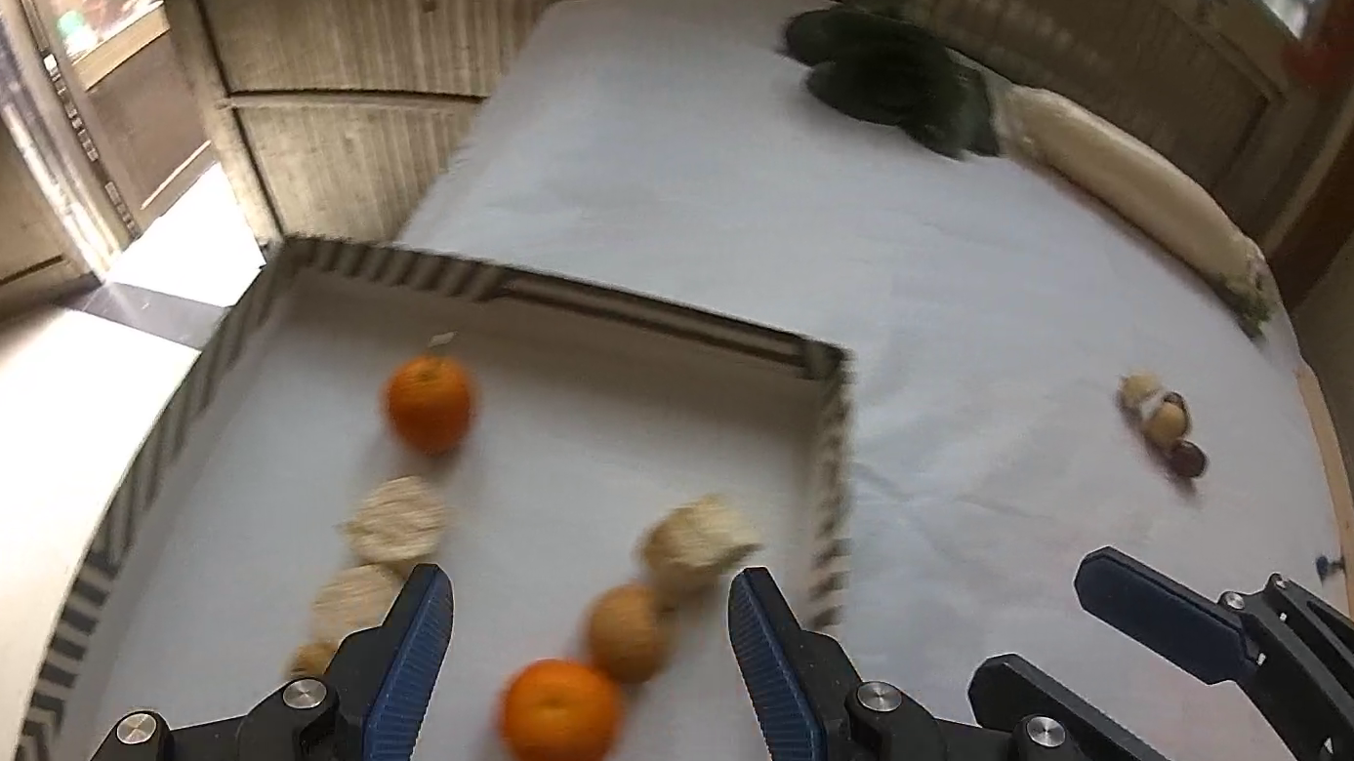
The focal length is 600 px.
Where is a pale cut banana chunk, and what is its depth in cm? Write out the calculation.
Pixel: (701, 538)
Endpoints: (650, 575), (741, 514)
Apparent size = sqrt((741 - 650)^2 + (575 - 514)^2) = 110 px
True size ≈ 3.1 cm
Depth = focal length * true size / apparent size = 600 * 3.1 / 110 = 16.9 cm
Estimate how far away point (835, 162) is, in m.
0.309
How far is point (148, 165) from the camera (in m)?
1.344
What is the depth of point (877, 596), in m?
0.185
